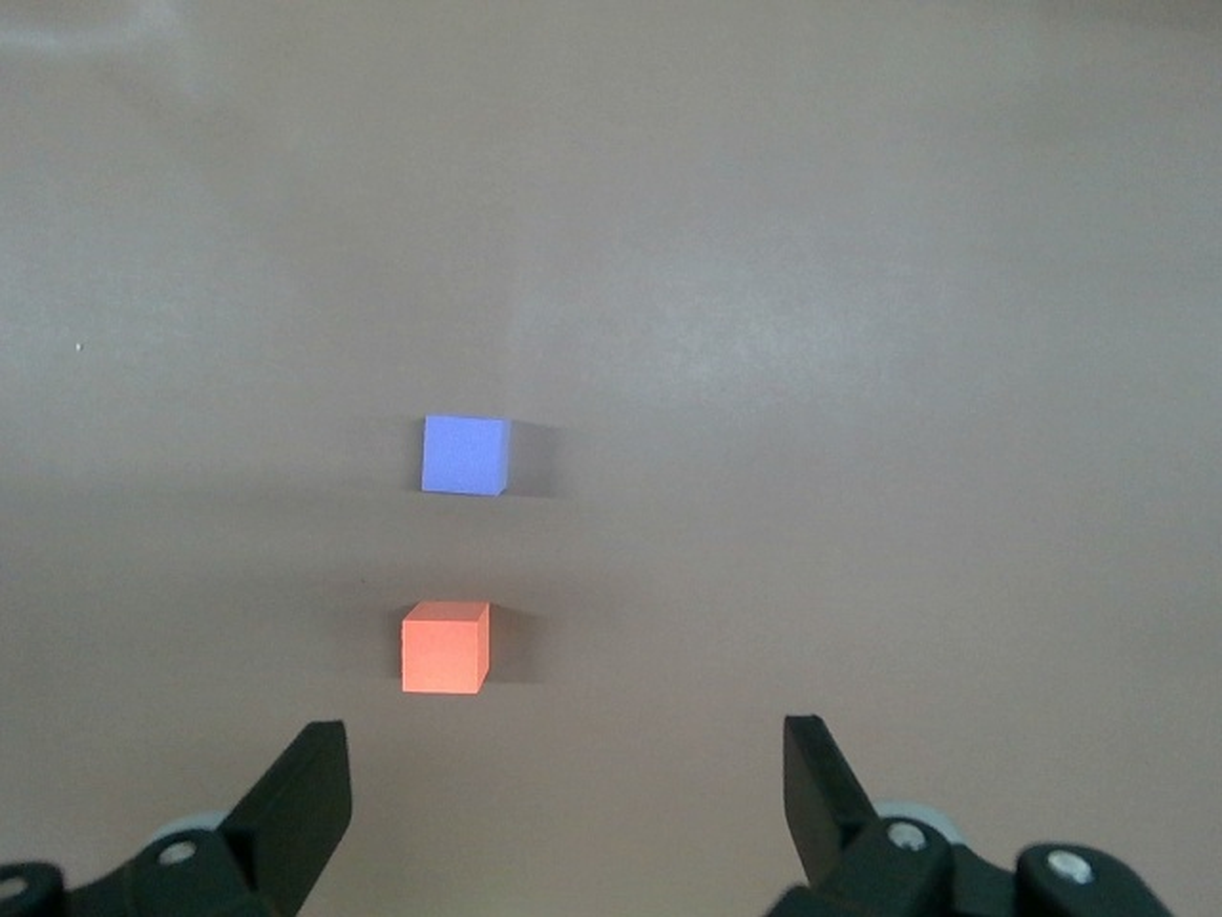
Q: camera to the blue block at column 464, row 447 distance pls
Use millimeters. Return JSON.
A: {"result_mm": 578}
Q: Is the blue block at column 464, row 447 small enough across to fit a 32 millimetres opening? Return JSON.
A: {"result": false}
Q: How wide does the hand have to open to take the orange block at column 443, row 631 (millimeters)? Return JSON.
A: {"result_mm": 67}
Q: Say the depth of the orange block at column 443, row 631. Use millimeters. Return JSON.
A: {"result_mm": 598}
